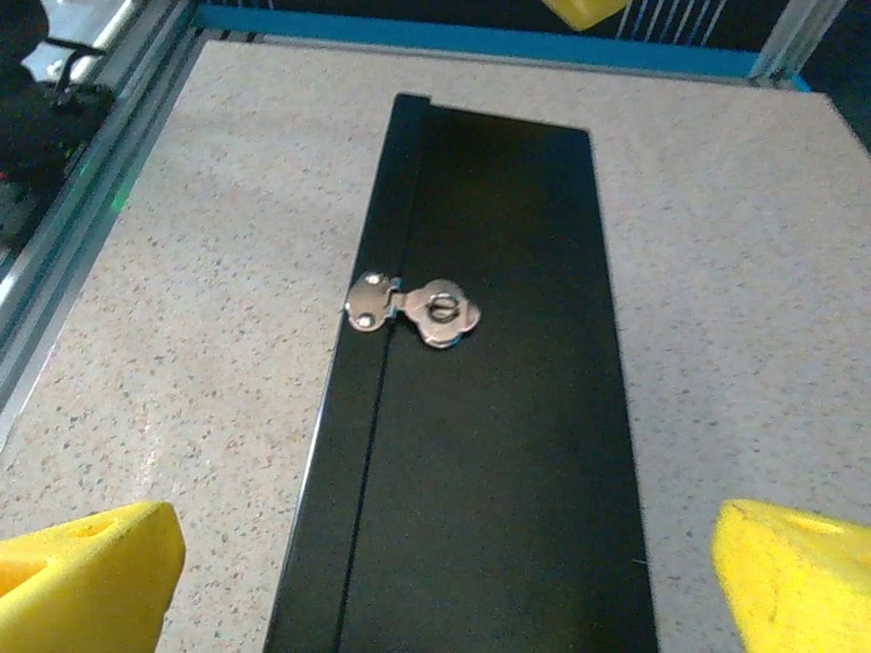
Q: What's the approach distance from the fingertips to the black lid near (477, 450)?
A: approx. 4.6 centimeters
